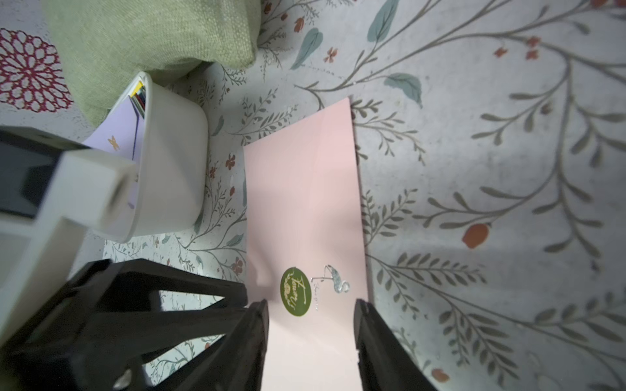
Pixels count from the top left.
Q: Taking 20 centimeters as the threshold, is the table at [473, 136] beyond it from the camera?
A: No.
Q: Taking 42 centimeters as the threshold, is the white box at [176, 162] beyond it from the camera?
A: No.
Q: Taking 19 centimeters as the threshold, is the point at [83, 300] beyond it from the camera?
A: No.
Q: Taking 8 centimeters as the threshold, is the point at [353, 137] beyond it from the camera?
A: Yes.
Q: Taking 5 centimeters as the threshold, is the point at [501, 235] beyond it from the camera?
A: Yes.
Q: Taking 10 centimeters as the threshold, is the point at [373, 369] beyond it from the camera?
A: No.
